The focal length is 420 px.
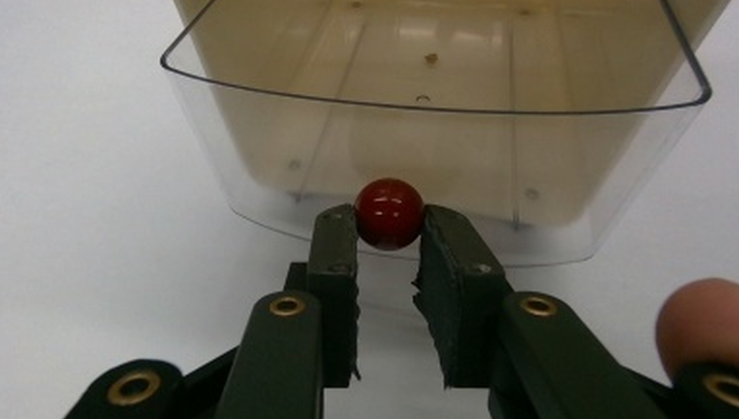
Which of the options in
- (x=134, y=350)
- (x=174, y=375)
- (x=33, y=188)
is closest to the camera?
(x=174, y=375)

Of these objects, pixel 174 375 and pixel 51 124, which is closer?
pixel 174 375

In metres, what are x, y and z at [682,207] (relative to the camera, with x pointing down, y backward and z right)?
(-0.001, -0.172, 0.126)

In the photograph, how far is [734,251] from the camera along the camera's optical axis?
160 mm

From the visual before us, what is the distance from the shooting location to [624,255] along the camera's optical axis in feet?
0.530

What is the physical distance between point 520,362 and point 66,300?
178 millimetres

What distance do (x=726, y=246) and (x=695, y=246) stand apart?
0.011 m

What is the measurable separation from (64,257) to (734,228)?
0.273 meters

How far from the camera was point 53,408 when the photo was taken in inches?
5.56

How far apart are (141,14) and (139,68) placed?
65mm

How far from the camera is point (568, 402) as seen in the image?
50 millimetres

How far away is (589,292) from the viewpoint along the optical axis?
0.154m

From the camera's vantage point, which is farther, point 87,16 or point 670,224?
point 87,16

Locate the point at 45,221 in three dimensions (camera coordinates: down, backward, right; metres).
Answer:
(0.005, -0.189, -0.151)

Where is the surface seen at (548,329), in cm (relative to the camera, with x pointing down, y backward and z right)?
(1.8, -6.4, 2.7)

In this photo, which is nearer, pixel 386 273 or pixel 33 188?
pixel 386 273

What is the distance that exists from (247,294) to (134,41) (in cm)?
20.9

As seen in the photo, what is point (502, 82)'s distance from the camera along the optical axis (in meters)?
0.225

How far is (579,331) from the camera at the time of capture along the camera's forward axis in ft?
0.209

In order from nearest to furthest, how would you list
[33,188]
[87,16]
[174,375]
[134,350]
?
[174,375] → [134,350] → [33,188] → [87,16]

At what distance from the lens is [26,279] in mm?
172

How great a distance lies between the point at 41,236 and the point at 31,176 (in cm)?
4.3

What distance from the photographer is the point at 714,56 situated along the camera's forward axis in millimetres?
222
